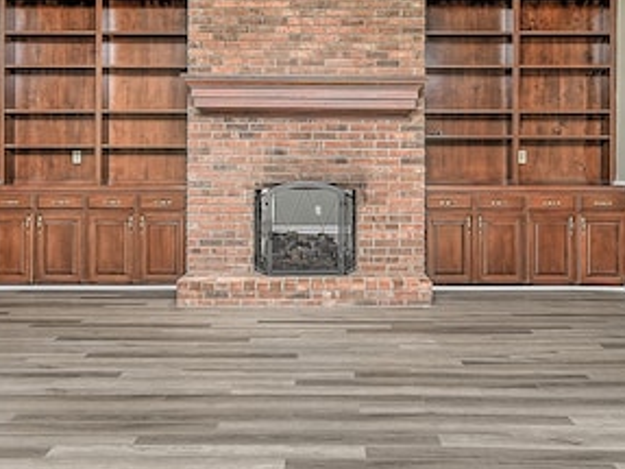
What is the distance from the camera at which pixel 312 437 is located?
3.41 meters

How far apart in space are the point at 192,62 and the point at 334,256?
184 centimetres

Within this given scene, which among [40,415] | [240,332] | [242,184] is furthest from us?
[242,184]

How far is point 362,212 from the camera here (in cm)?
664

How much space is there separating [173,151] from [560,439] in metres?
4.92

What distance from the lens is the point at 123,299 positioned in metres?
6.69

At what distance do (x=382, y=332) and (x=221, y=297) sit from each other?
1514mm

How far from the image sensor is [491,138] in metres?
7.43

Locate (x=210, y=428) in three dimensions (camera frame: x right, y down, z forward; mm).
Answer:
(-411, 774, 3526)

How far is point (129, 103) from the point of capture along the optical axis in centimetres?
748

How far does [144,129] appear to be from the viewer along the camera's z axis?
295 inches

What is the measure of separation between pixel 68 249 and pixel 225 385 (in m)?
3.49

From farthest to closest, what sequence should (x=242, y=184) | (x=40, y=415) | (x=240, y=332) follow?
(x=242, y=184) → (x=240, y=332) → (x=40, y=415)

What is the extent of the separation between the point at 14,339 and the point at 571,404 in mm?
3286

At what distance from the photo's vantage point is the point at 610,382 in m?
4.26

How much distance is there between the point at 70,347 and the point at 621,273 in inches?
178

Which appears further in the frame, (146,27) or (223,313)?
(146,27)

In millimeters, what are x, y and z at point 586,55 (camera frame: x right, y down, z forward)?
(2425, -1580, 7422)

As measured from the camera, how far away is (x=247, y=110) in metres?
6.48

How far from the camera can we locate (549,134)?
7.45 m

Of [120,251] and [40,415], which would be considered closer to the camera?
[40,415]

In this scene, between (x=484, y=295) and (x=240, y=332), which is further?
(x=484, y=295)

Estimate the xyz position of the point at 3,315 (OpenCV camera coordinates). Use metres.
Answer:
(-2.17, 0.55, 6.09)
